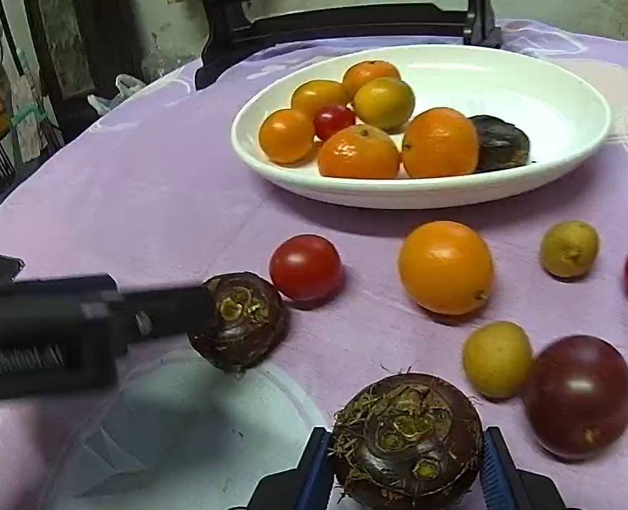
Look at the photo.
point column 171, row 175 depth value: 0.337 m.
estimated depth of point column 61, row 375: 0.091 m.
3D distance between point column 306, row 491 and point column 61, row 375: 0.066 m.
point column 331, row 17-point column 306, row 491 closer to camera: Point column 306, row 491.
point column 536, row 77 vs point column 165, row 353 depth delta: 0.102 m.
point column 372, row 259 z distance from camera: 0.207 m.
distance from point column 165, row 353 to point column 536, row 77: 0.329 m.
